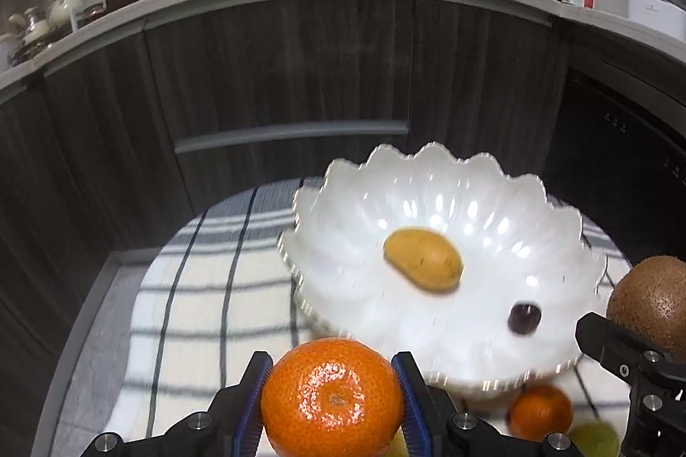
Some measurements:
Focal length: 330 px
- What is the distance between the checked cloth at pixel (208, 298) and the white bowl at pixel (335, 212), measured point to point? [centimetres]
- 14.8 cm
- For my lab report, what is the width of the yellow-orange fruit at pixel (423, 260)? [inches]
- 2.0 in
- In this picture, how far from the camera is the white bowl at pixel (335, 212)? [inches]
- 12.4 in
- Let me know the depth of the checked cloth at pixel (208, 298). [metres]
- 0.297 m
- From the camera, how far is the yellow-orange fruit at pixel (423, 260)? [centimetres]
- 26.7 cm
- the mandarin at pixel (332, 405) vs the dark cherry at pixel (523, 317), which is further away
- The dark cherry
